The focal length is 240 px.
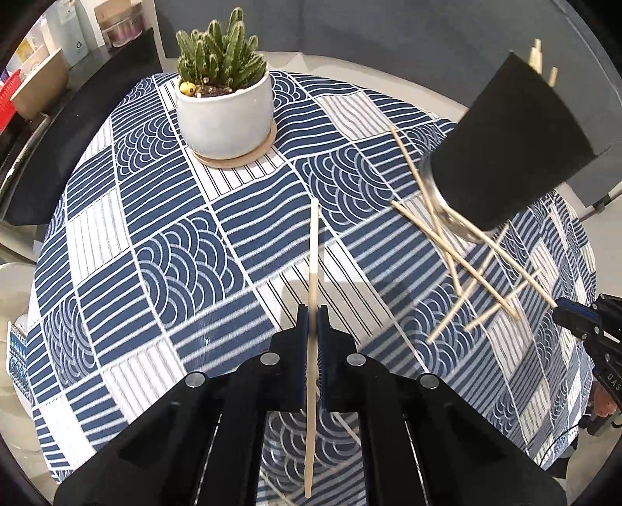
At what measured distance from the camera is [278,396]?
0.224 ft

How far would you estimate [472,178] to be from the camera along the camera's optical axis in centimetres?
16.3

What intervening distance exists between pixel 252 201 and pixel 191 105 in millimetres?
88

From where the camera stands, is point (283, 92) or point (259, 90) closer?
point (259, 90)

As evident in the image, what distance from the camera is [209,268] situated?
6.26 inches

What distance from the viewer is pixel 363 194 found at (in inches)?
7.79

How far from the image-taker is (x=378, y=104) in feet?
0.808

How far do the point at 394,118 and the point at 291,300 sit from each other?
240 millimetres

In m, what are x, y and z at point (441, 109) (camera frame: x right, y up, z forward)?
(0.224, 0.246, 0.312)

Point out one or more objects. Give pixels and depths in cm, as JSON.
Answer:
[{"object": "blue-and-white patterned cloth", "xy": [155, 272], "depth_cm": 15.1}, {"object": "potted cactus", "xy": [221, 97], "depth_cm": 11.9}]

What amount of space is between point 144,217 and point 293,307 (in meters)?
0.142

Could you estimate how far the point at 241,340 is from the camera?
0.147m

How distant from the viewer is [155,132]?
0.626 ft

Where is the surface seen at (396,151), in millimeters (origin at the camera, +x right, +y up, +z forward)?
(89, 106, 223)

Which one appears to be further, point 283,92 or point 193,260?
point 283,92

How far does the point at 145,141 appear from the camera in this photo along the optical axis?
0.185m

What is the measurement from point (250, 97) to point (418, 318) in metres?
0.202

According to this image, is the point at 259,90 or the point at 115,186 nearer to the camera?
the point at 259,90
